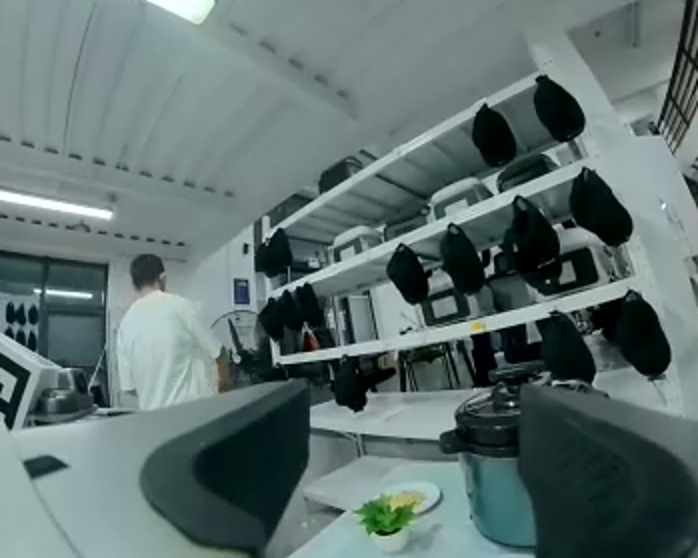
(1) Find a cooker and give the pixel.
Solution: 491,485
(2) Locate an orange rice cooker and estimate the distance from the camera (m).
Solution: I don't see an orange rice cooker.
(3) Measure the straight-line distance from the point at 623,169 to the point at 321,109. Report lengths in m.
Solution: 2.01m
(4) From the camera, how far is the point at 611,137, in m?
Solution: 0.97m
